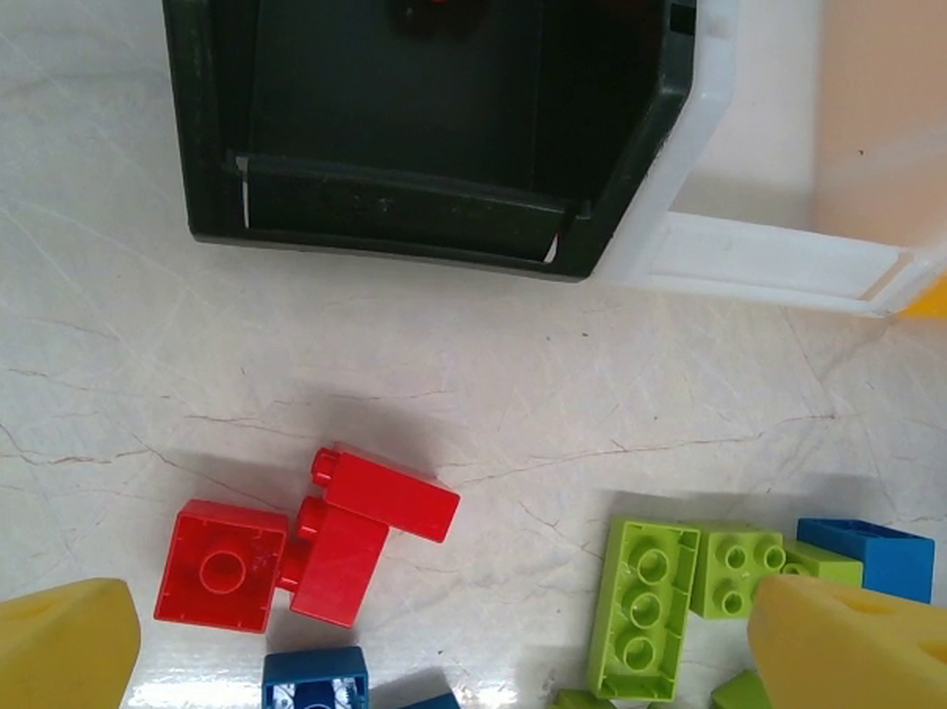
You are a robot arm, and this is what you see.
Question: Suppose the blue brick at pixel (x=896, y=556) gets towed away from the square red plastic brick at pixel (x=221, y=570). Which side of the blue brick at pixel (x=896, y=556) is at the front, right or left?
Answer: right

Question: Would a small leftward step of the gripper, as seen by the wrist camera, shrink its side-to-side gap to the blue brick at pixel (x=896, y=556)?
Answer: no

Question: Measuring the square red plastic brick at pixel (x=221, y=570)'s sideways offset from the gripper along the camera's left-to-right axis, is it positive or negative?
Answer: negative

